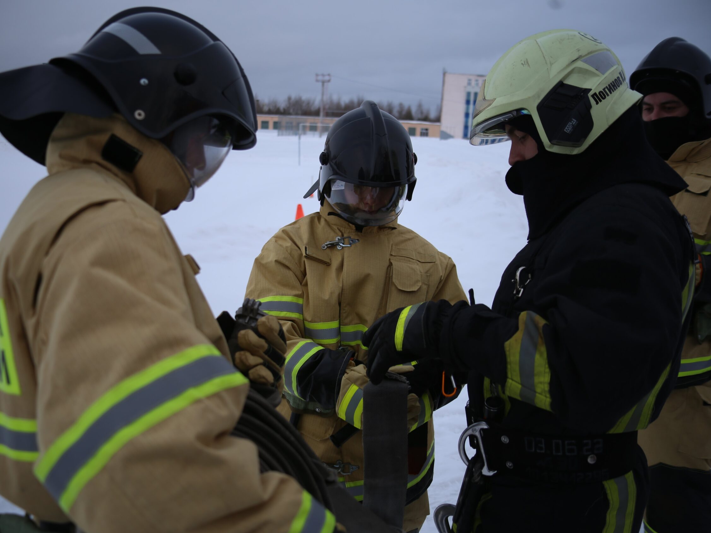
Could you estimate how far the metal carabiner at (x=479, y=438) is from the camera?
=> approximately 123.7 centimeters
Could you estimate how far the black firefighter helmet at (x=135, y=87) is from the camera?
=> approximately 88.2 centimeters
Could you estimate how far the black turnout jacket at (x=585, y=293) is from the camera?
=> approximately 96.6 centimeters
Could you estimate how far the clear face shield at (x=200, y=149) is from the camera?
=> approximately 98.8 centimeters
Could you estimate how far the tan turnout jacket at (x=343, y=321) is from the camera?
=> approximately 150.8 centimeters
